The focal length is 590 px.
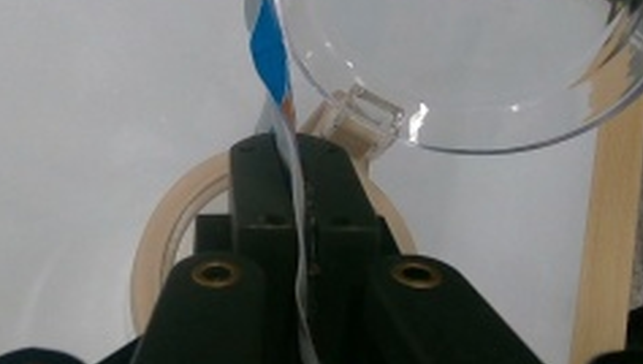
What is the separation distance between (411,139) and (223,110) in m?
0.126

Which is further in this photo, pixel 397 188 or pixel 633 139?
pixel 633 139

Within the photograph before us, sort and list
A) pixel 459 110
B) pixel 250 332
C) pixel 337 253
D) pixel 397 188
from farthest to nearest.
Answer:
1. pixel 397 188
2. pixel 459 110
3. pixel 337 253
4. pixel 250 332

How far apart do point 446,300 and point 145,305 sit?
0.295 feet

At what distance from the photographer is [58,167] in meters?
0.233

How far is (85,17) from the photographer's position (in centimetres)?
25.6

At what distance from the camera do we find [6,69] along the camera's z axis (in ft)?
0.779

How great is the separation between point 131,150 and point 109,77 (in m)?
0.035

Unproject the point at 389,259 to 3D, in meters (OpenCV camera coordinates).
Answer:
(0.009, 0.011, 0.085)

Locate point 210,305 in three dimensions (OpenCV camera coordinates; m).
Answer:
(-0.014, 0.015, 0.072)

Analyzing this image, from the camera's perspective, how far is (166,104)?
257 millimetres

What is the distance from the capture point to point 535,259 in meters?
0.300

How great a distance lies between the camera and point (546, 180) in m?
0.317

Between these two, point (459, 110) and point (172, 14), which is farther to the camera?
point (172, 14)

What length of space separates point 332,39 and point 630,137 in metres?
0.262

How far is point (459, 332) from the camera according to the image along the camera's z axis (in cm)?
7.0

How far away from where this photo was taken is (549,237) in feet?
1.006
